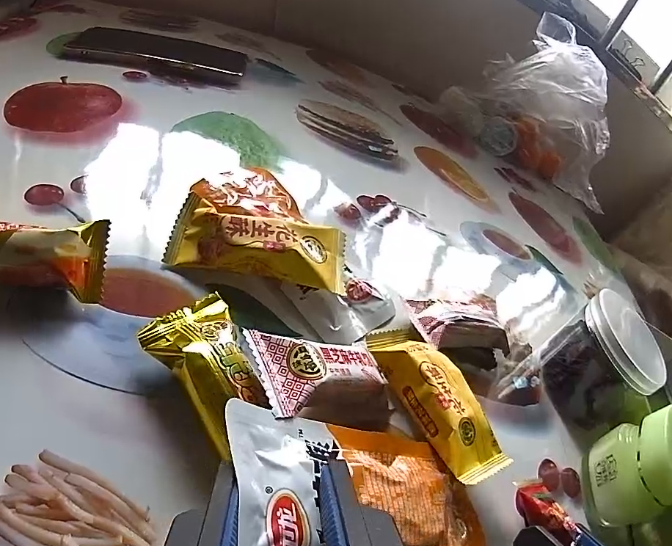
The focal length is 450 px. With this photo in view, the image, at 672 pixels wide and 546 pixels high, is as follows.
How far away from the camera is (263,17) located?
1.727ft

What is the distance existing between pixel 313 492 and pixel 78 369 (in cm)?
9.6

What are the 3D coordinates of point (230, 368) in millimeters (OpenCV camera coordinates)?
(-34, 31, 142)

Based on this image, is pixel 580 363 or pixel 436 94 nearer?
pixel 580 363

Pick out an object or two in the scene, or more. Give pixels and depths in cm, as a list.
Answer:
- pink-and-white bar (318,378): 15.3 cm
- white pouch (278,514): 10.2 cm
- flat orange packet (410,499): 14.2 cm

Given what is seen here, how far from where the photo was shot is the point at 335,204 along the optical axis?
0.929 ft

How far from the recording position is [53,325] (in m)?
0.15

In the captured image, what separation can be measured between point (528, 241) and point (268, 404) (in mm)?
328

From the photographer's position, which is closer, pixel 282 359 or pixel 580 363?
pixel 282 359

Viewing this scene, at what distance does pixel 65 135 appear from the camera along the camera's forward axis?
0.23 m

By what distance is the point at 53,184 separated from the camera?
200 mm

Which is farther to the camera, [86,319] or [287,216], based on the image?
[287,216]

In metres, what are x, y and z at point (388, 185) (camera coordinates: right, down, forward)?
(0.040, -0.066, 0.333)

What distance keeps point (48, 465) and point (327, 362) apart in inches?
4.12

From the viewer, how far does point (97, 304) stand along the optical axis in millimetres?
164

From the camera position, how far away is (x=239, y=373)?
14.2 centimetres

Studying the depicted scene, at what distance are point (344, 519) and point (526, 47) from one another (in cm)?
67.9

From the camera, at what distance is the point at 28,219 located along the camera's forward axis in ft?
0.58
